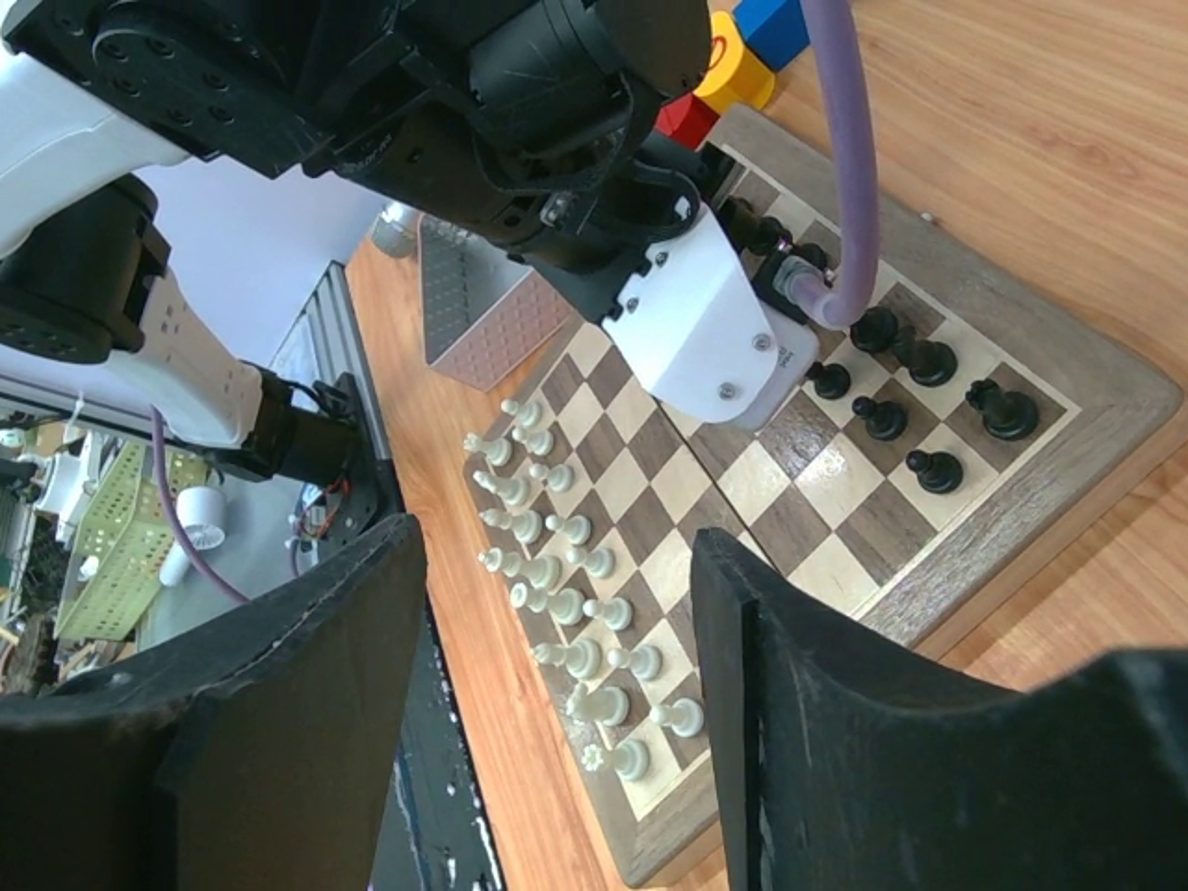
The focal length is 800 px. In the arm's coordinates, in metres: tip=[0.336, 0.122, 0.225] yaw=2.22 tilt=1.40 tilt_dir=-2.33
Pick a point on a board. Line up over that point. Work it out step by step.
Board: pixel (914, 557)
Going straight down, the gripper lands at: (980, 677)
Error right in the image ≈ -0.006 m
Error up in the image ≈ 0.041 m
Image right, in the arm's axes = (cos(yaw), sin(yaw)) = (cos(2.22), sin(2.22)) = (-0.605, 0.797)
Image up, in the arm's axes = (-sin(yaw), cos(yaw)) = (-0.797, -0.605)
Move = error right × image right + error up × image up = -0.006 × (-0.605, 0.797) + 0.041 × (-0.797, -0.605) = (-0.029, -0.030) m
New position = tip + move = (0.336, 0.122) + (-0.029, -0.030) = (0.307, 0.092) m
Length of the move = √((-0.029)² + (-0.030)²) = 0.042 m
Lined up before moving (within 0.02 m)? 0.042 ≥ 0.02, so no
